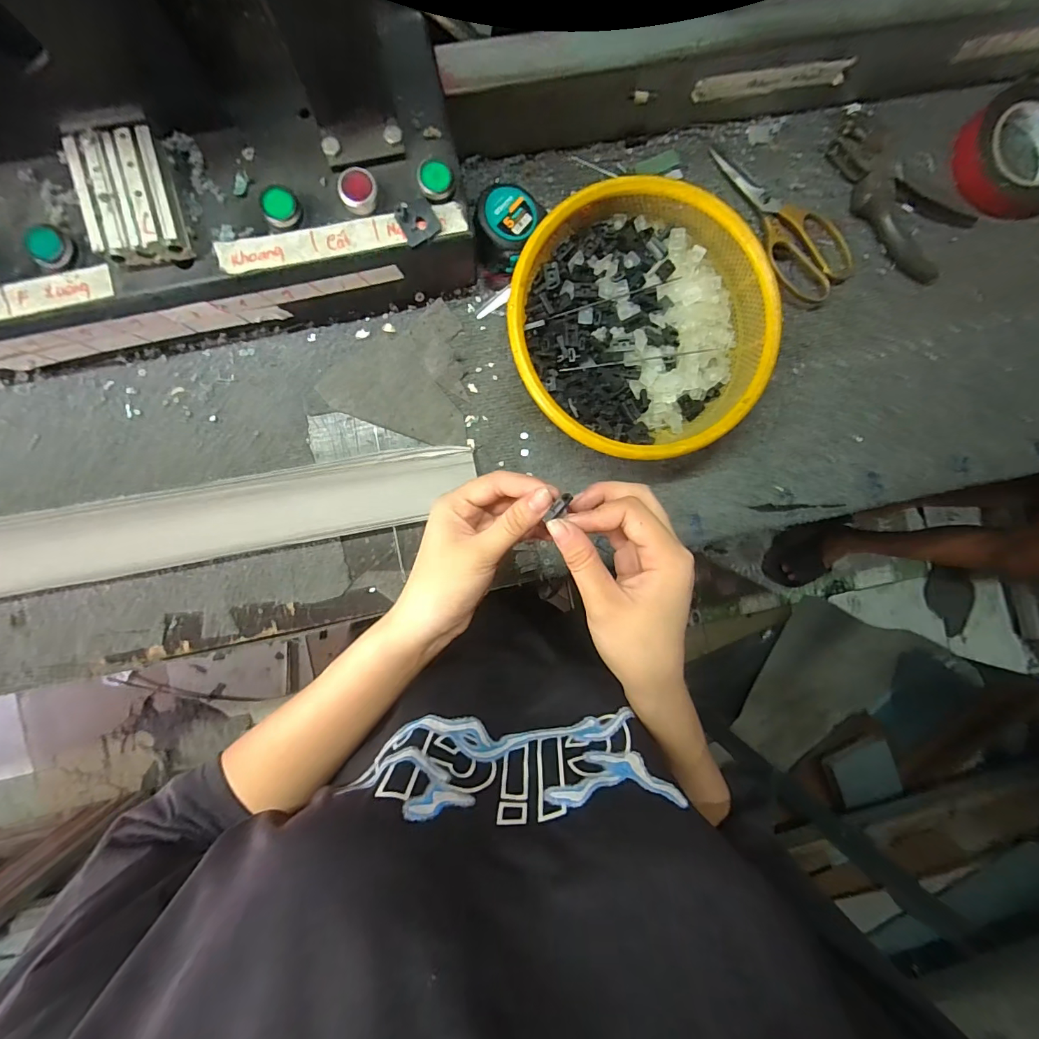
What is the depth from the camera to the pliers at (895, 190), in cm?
45.0
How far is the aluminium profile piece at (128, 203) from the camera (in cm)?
32.2
